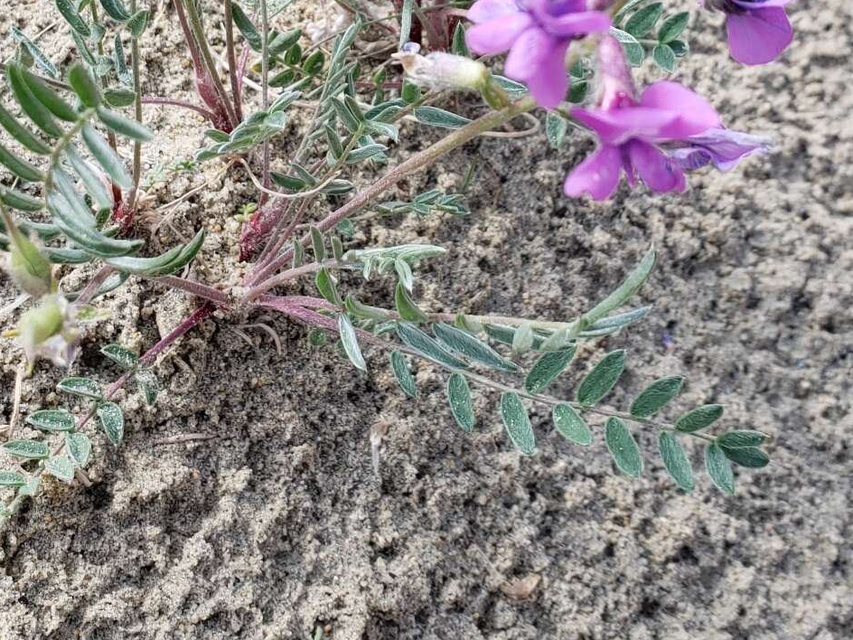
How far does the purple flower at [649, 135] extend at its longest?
0.021 m

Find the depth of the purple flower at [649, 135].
0.214 m

